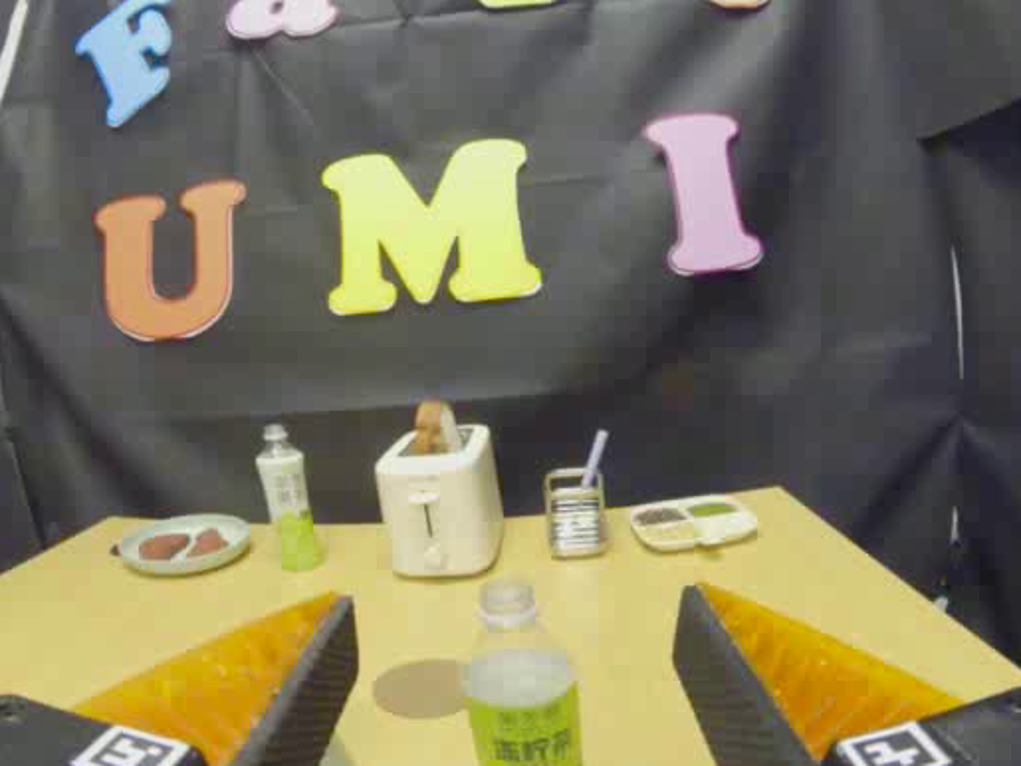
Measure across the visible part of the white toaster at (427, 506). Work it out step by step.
True span ≈ 13.0 cm
Endpoints: (384, 512), (498, 497)
Span in pixels = √((498 − 384)² + (512 − 497)²) = 115 px
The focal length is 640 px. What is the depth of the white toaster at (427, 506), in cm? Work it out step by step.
Depth = focal length × true span ÷ span in pixels = 640 × 13.0 ÷ 115 = 72.3 cm
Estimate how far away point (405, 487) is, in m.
0.677
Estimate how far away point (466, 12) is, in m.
0.995
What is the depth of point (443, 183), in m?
0.991
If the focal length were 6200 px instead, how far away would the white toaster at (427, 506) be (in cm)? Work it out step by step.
Depth = focal length × true span ÷ span in pixels = 6200 × 13.0 ÷ 115 = 700.9 cm
